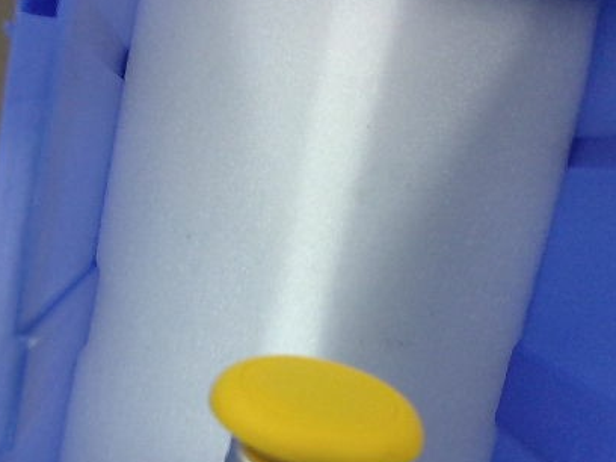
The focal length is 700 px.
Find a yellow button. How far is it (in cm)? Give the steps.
Position in the image: (319, 421)
Opposite edges: (221, 421), (420, 421)
Apparent span = 420 − 221 = 199 px
Real span ≈ 3.8 cm
Distance = focal length × real span / apparent span = 700 × 3.8 / 199 = 13.4 cm
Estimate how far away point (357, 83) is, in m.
0.27
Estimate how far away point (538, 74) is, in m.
0.27
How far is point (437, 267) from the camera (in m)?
0.28
